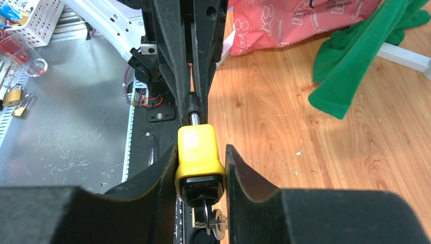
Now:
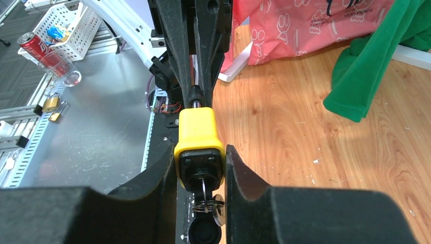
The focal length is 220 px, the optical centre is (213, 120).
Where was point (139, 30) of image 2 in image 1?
[113, 19]
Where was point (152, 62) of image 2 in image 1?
[131, 55]
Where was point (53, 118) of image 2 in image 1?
[17, 113]
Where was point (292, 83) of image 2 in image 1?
[275, 74]
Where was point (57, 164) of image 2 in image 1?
[27, 164]
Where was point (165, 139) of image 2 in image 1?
[147, 134]
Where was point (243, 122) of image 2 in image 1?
[227, 115]
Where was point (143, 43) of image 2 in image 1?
[120, 34]
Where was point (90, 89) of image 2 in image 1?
[59, 80]
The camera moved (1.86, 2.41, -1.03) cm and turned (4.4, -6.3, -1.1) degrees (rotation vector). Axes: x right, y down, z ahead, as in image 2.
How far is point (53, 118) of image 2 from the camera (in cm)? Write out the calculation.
Same point in image 1: (17, 113)
Lens distortion: small
With the camera's turn undone = (17, 113) rotated by (-4.4, 6.3, 1.1) degrees = (57, 127)
Shift in y = 127 - 118 = 9 px, too small to triangulate
Depth by eye ~ 63.8 cm
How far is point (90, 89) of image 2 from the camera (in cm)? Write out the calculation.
Same point in image 1: (59, 80)
Lens distortion: small
With the camera's turn undone = (59, 80) rotated by (-4.4, 6.3, 1.1) degrees = (95, 97)
Shift in y = 97 - 89 = 8 px, too small to triangulate
Depth by eye ~ 68.9 cm
